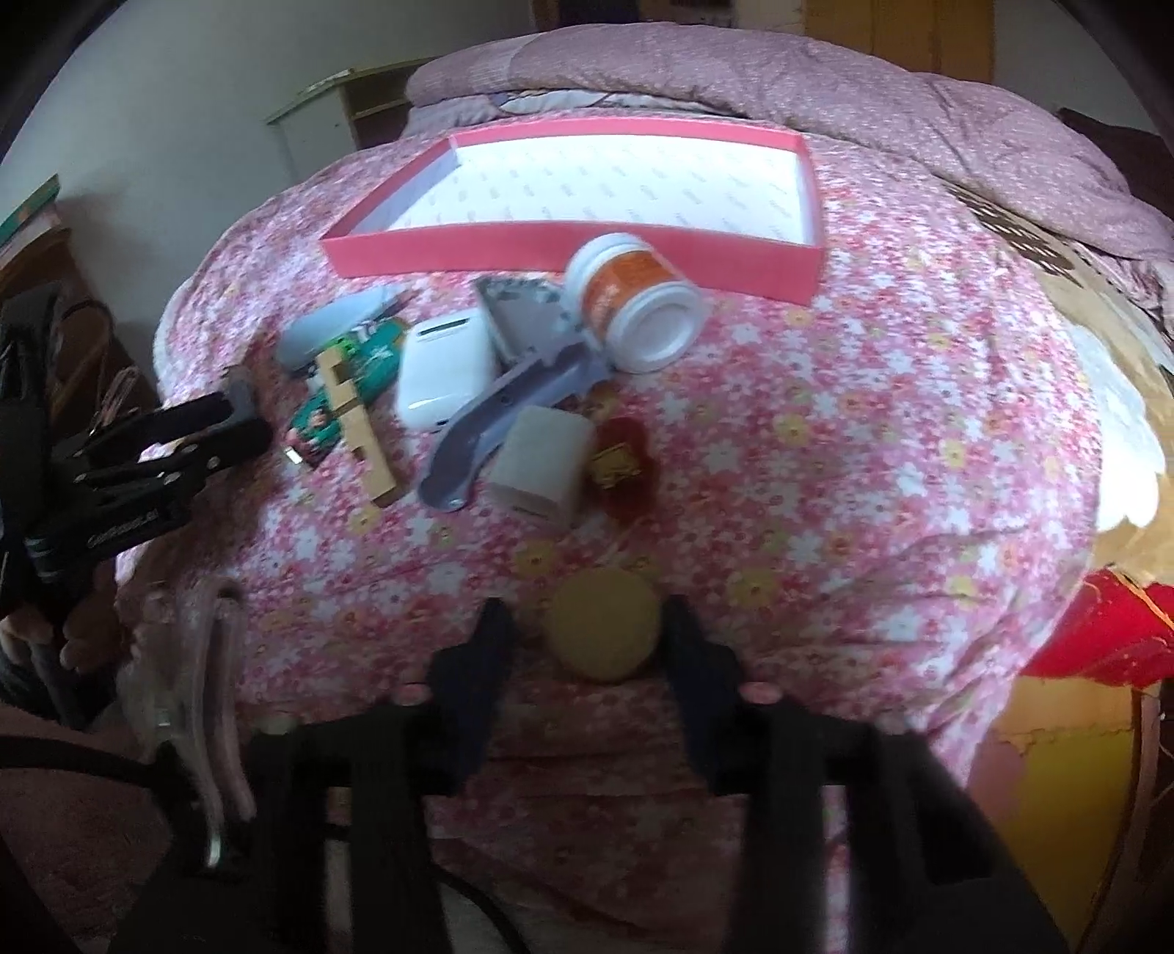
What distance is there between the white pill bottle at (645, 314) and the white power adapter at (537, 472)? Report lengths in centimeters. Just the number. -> 6.5
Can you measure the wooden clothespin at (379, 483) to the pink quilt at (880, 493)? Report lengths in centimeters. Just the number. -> 17.3
